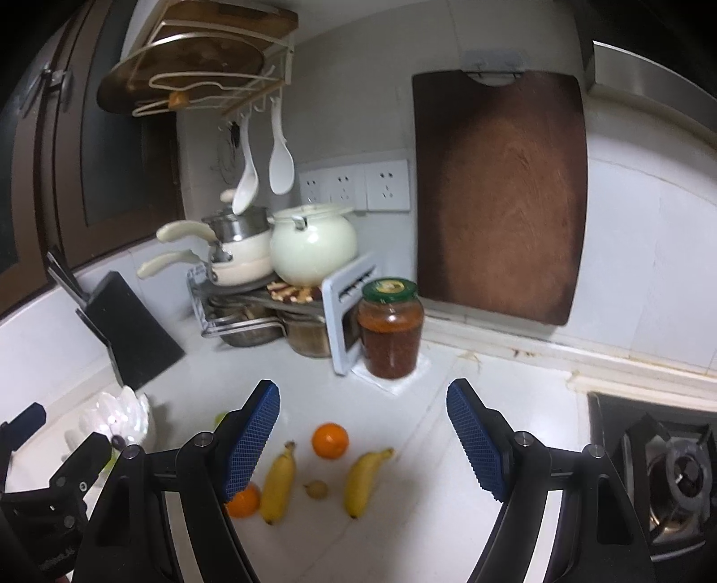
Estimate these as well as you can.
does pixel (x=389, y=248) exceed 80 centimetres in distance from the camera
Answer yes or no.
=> No.
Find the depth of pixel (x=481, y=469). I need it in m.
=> 0.072 metres.
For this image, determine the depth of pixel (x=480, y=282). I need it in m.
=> 0.407 metres.
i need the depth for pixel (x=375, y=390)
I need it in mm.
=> 416 millimetres.
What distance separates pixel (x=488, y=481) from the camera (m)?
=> 0.066 metres.
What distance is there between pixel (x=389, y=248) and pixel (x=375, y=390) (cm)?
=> 25.8 centimetres.
